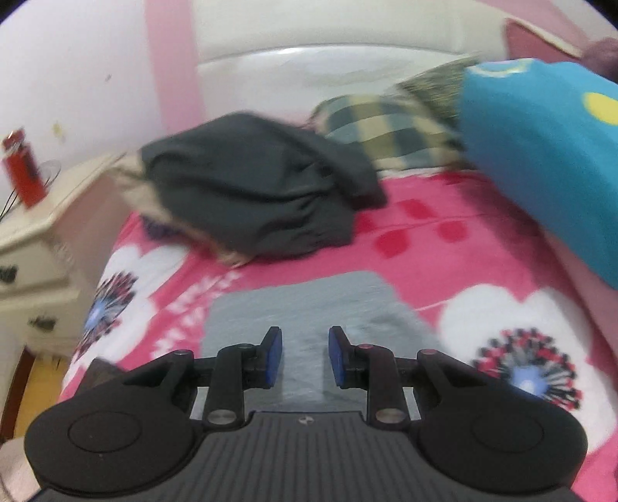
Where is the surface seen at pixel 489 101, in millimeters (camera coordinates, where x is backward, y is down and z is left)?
(-260, -202, -225)

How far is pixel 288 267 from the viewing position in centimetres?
32.0

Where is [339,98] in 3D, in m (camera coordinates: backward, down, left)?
(-0.534, -0.353, -0.069)

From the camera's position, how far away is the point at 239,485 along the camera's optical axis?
40 millimetres

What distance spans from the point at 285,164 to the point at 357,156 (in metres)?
0.102

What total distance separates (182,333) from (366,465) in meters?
0.251

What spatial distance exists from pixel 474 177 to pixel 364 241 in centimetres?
26.1

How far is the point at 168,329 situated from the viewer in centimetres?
25.9

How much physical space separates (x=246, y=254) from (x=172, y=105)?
1.797 ft

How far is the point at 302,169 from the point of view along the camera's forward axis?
343 mm

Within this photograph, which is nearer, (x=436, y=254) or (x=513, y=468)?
(x=513, y=468)

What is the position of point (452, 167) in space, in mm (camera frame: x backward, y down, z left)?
(-439, -172, -255)

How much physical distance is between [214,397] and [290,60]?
68.1 cm

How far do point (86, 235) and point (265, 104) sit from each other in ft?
1.663

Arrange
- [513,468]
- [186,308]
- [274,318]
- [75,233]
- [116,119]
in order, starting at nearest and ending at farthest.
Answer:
1. [513,468]
2. [274,318]
3. [186,308]
4. [75,233]
5. [116,119]

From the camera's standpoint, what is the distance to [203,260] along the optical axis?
328 mm

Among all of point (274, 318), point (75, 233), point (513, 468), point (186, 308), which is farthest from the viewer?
point (75, 233)

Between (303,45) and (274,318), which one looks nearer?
(274,318)

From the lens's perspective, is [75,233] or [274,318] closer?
[274,318]

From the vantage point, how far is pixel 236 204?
283mm

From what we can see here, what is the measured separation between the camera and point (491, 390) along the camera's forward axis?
62mm

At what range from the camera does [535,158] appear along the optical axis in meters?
0.215

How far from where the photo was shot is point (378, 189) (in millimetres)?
363
